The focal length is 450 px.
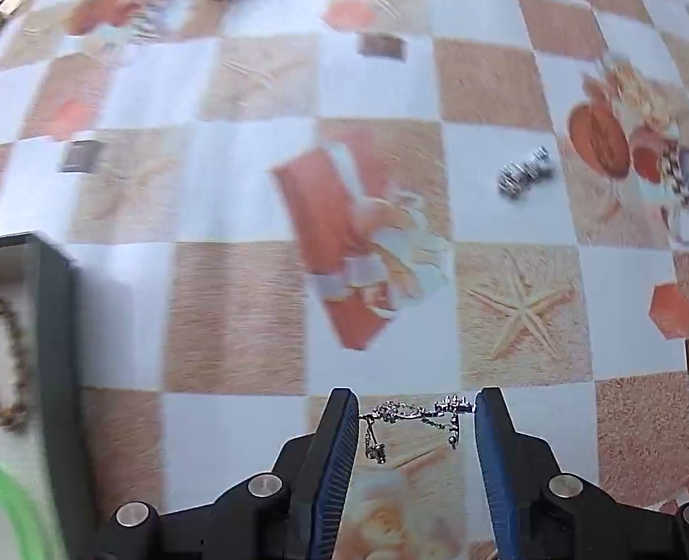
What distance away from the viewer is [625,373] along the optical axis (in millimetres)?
178

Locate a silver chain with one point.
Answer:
(413, 416)

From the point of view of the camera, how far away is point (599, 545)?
0.178 ft

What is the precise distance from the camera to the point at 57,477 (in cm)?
13.7

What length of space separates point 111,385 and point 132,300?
0.039 m

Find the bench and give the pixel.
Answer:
(236, 154)

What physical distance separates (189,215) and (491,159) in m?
0.149

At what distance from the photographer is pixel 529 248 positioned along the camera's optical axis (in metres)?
0.196

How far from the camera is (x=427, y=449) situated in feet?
0.560

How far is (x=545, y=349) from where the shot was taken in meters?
0.182

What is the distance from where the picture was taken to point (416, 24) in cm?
23.7

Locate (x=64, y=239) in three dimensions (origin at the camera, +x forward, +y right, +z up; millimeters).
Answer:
(195, -143, 20)

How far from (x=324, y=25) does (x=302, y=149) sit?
0.091 m

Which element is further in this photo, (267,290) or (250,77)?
(250,77)

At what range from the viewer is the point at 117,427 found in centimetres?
17.1

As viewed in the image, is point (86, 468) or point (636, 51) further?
point (636, 51)

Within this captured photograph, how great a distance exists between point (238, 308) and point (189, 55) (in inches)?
6.13

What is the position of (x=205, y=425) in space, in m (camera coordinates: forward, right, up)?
(0.173, -0.059, -0.059)

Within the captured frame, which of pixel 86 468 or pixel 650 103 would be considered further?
pixel 650 103
